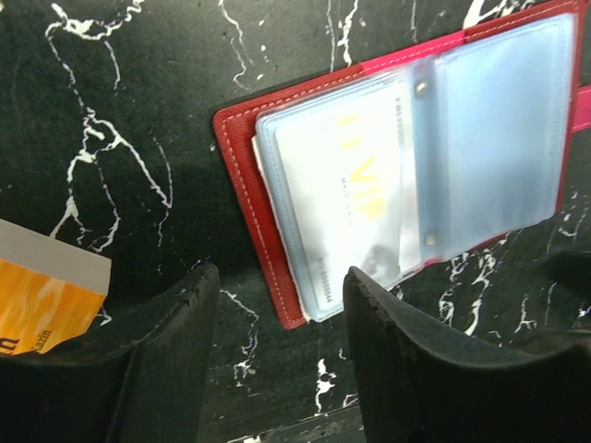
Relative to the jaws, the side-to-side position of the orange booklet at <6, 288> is 8 centimetres left.
